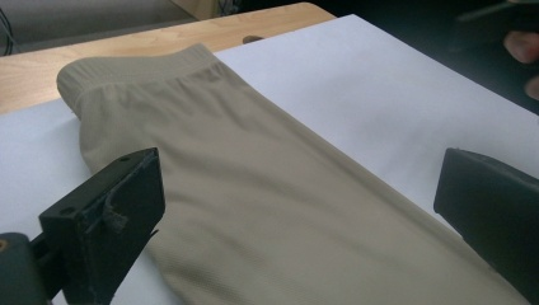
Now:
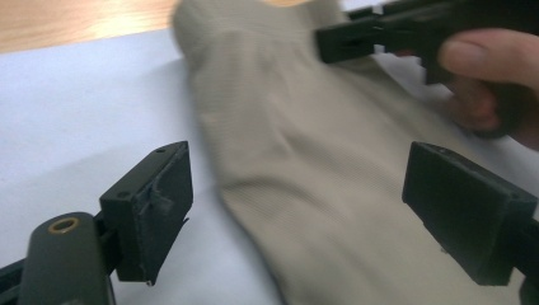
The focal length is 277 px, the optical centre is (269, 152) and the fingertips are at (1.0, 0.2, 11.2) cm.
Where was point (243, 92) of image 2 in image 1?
[121, 130]
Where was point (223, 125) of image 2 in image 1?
[100, 158]
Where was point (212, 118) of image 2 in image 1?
[91, 154]
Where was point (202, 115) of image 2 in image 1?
[85, 153]
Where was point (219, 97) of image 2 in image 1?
[96, 138]
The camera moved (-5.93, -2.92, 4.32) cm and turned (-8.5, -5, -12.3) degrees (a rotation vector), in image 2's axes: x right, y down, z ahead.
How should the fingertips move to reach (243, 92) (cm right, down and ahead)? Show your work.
Match in image 1: (121, 130)
Lens distortion: small
Corrected for the turn = (121, 130) rotated by (8.5, 5, 12.3) degrees = (159, 61)
Shift in x = 159 − 243 = -84 px
Pixels from centre = 159 − 269 = -110 px
Depth = (focal length × move right − pixels from centre × move ahead) ÷ shift = (277 × (-5.93) − (-110) × 4.32) ÷ (-84) = (-1642.61 − (-475.2)) ÷ (-84) = -1167.41 ÷ (-84) = 13.9 cm
Right of the camera = (x − centre x) × depth ÷ focal length = (243 − 269) × 13.9 ÷ 277 = -1.3 cm
Down from the camera = (y − centre y) × depth ÷ focal length = (92 − 152) × 13.9 ÷ 277 = -3.0 cm
Offset = (right, down, depth) − fingertips = (-1.3, -3.0, 13.9) − (1.0, 0.2, 11.2) = (-2.3, -3.2, 2.7) cm
Would the fingertips close on that exact spot? no
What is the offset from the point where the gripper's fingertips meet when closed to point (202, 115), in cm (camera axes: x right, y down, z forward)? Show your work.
Match in image 1: (85, 153)
Lens distortion: small
Corrected for the turn = (85, 153) rotated by (8.5, 5, 12.3) degrees = (123, 77)
Shift in x = 123 − 202 = -79 px
Pixels from centre = 123 − 269 = -146 px
Depth = (focal length × move right − pixels from centre × move ahead) ÷ shift = (277 × (-5.93) − (-146) × 4.32) ÷ (-79) = (-1642.61 − (-630.72)) ÷ (-79) = -1011.89 ÷ (-79) = 12.8 cm
Right of the camera = (x − centre x) × depth ÷ focal length = (202 − 269) × 12.8 ÷ 277 = -3.1 cm
Down from the camera = (y − centre y) × depth ÷ focal length = (115 − 152) × 12.8 ÷ 277 = -1.7 cm
Offset = (right, down, depth) − fingertips = (-3.1, -1.7, 12.8) − (1.0, 0.2, 11.2) = (-4.1, -1.9, 1.6) cm
Would the fingertips close on that exact spot? no
